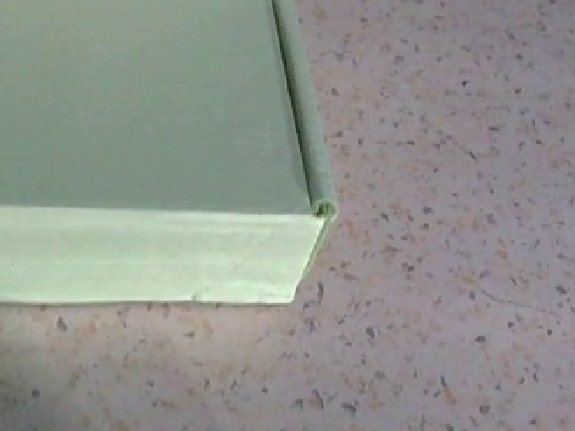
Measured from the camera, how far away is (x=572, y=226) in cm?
25.2

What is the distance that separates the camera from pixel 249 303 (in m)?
0.20

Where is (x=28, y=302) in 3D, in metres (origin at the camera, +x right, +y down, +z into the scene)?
(-0.071, 0.024, 0.184)

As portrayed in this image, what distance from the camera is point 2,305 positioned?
18.3 centimetres

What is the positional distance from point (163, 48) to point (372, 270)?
0.303 feet

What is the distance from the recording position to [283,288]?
0.20 meters

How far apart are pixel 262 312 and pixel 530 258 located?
3.90 inches

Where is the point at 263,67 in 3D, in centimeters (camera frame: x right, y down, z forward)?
(-0.7, -4.2, 20.0)

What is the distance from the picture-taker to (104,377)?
177 mm

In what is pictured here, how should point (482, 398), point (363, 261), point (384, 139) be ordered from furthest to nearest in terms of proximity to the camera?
point (384, 139), point (363, 261), point (482, 398)

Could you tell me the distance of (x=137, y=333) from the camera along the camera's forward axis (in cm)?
18.7

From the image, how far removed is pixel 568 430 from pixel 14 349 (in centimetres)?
16.1

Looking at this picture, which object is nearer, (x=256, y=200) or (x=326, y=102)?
(x=256, y=200)

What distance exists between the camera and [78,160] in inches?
6.55

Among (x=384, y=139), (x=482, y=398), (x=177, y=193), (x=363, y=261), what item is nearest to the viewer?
(x=177, y=193)

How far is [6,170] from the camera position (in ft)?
0.52

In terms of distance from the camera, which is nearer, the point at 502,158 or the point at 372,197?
the point at 372,197

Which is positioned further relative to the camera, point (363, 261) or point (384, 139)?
point (384, 139)

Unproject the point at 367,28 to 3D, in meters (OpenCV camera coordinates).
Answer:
(0.033, -0.077, 0.295)

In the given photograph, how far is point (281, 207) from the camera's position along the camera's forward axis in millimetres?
172

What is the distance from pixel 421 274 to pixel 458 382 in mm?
38

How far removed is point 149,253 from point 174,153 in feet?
0.09

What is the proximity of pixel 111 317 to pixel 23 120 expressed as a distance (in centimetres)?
5.8
